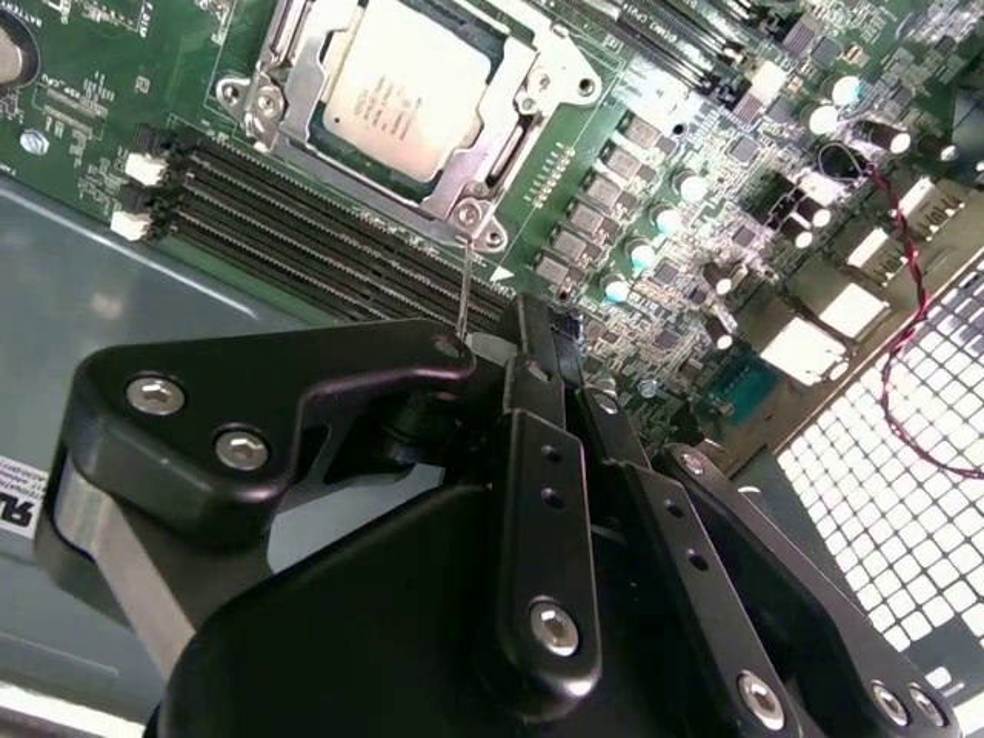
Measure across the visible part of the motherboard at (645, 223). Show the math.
Physical size ≈ 26.3 cm
Edge pixels: (105, 223), (944, 223)
Size in pixels = 944 - 105 = 839 px
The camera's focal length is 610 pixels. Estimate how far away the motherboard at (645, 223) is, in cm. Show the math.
Distance from the camera = focal length × physical size / size in pixels = 610 × 26.3 / 839 = 19.1 cm
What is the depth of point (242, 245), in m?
0.210
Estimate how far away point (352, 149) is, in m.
0.192
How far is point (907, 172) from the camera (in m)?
0.184
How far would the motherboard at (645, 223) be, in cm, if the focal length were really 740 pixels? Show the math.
Distance from the camera = focal length × physical size / size in pixels = 740 × 26.3 / 839 = 23.2 cm
